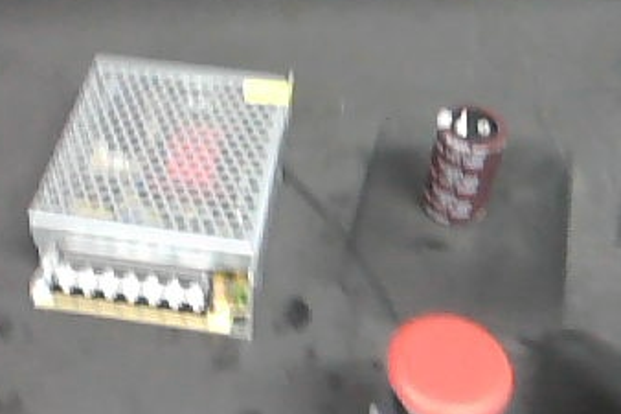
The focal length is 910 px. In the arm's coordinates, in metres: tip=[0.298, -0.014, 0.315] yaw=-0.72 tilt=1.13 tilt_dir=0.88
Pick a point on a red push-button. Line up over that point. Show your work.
Red push-button: pixel (449, 379)
Spot straight below the gripper: below the image
Offset right in the image ~ 0.067 m
Offset up in the image ~ 0.084 m
Image right, in the arm's axes = (cos(yaw), sin(yaw)) = (cos(-0.72), sin(-0.72)) = (0.752, -0.659)
Image up, in the arm's axes = (-sin(yaw), cos(yaw)) = (0.659, 0.752)
Move = offset right * image right + offset up * image up = 0.067 * (0.752, -0.659) + 0.084 * (0.659, 0.752) = (0.106, 0.019) m
Target = tip + move = (0.298, -0.014) + (0.106, 0.019) = (0.404, 0.005) m
Distance to move = sqrt(0.106**2 + 0.019**2) = 0.108 m
Already lined up (within 0.02 m)? 0.108 >= 0.02, so no
